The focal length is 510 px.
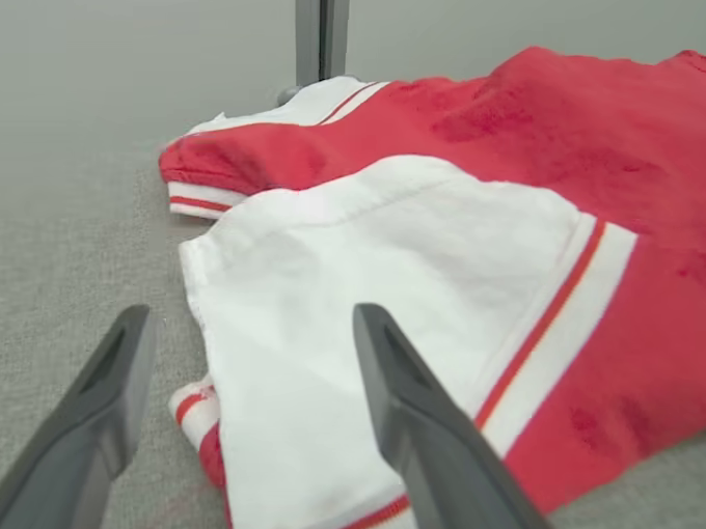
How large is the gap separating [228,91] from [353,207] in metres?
0.510

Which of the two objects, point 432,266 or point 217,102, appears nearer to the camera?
point 432,266

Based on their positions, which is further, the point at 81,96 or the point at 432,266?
the point at 81,96

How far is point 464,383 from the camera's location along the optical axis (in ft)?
0.509

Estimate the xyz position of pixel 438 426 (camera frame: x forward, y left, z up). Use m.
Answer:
(0.076, -0.012, -0.024)

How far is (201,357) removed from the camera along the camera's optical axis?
0.584 feet

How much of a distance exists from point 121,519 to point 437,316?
11.3 cm

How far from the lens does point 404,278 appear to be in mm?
179

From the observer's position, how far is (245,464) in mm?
132

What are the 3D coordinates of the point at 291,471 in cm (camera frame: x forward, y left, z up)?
(13.2, 1.6, -5.5)

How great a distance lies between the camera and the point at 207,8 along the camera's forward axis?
562 millimetres

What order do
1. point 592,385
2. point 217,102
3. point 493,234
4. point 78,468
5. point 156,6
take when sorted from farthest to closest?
point 217,102, point 156,6, point 493,234, point 592,385, point 78,468

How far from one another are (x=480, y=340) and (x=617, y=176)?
120mm

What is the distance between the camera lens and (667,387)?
0.496 ft

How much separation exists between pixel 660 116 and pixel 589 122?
47mm

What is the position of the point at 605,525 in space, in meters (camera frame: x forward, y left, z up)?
(0.142, -0.066, -0.069)

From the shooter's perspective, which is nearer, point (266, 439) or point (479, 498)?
point (479, 498)

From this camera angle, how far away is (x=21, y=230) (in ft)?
0.751

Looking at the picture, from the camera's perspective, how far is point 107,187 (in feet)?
0.853

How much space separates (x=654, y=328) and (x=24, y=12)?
619 mm

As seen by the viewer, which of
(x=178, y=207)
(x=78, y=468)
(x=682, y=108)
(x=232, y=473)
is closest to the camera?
(x=78, y=468)

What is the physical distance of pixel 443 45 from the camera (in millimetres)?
697

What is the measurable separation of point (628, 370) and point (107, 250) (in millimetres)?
201
